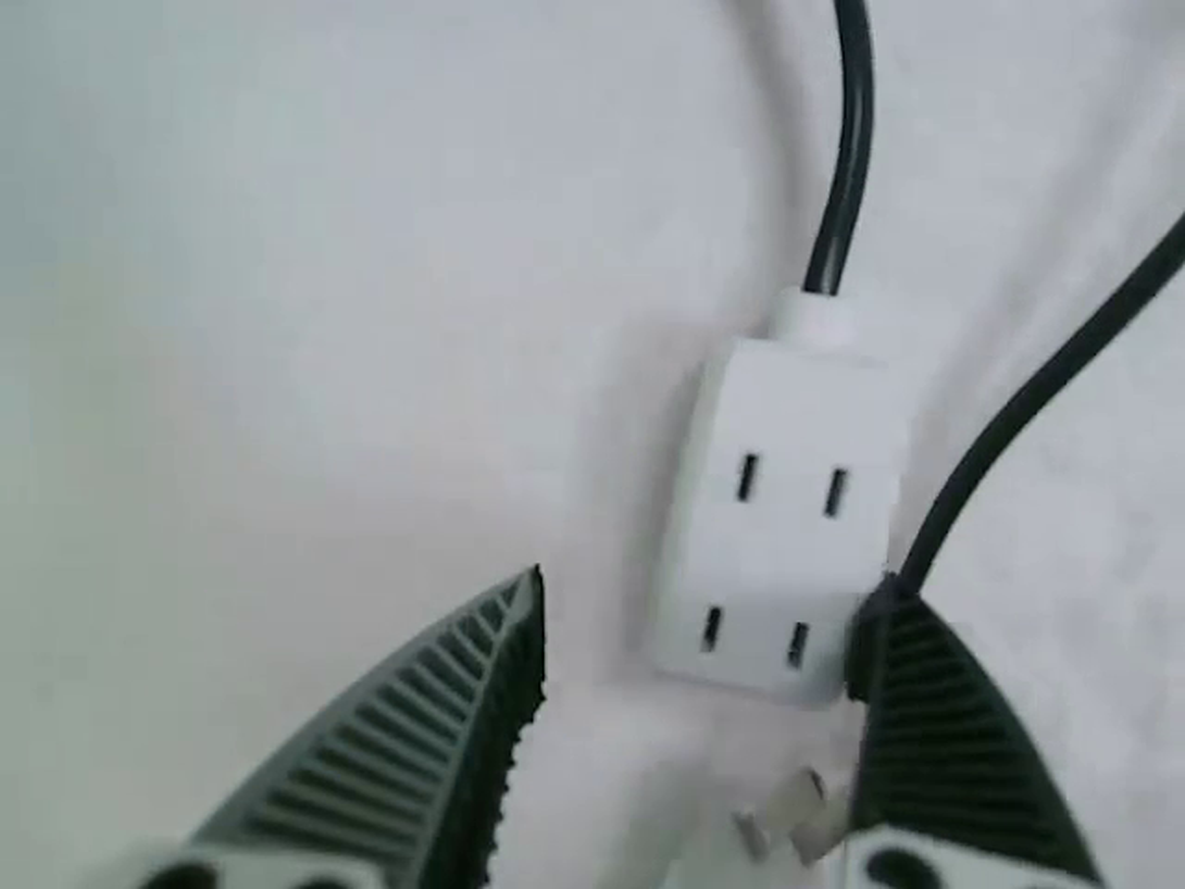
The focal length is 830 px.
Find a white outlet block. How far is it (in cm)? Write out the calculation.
Location: (787, 528)
Edges: (741, 687), (821, 354)
Size in pixels = sqrt((821 - 741)**2 + (687 - 354)**2) = 342 px
Physical size ~ 5.3 cm
Distance = focal length * physical size / size in pixels = 830 * 5.3 / 342 = 12.9 cm
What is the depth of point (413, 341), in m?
0.14
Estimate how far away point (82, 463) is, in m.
0.15
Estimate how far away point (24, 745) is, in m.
0.16
